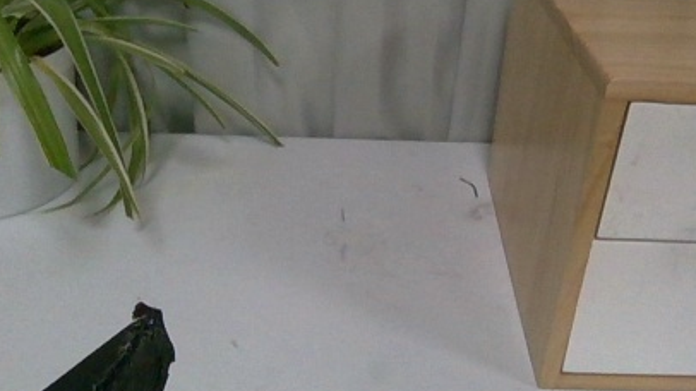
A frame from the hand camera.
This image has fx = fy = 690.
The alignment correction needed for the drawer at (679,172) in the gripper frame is 0.146 m to the right and 0.098 m down.
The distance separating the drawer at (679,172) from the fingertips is 0.282 m.
